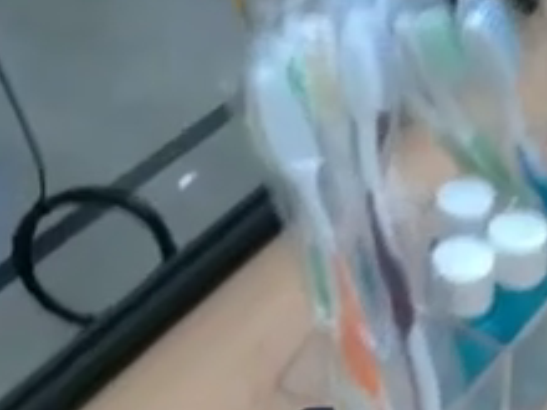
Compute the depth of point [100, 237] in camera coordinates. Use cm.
That's 178.9 cm.
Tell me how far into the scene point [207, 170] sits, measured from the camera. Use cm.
192.0 cm from the camera.
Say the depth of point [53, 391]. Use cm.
About 37.3 cm from the camera.
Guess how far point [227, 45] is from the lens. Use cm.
It's about 233.3 cm away.
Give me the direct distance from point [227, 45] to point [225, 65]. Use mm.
About 103 mm apart.
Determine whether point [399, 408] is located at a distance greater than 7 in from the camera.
yes
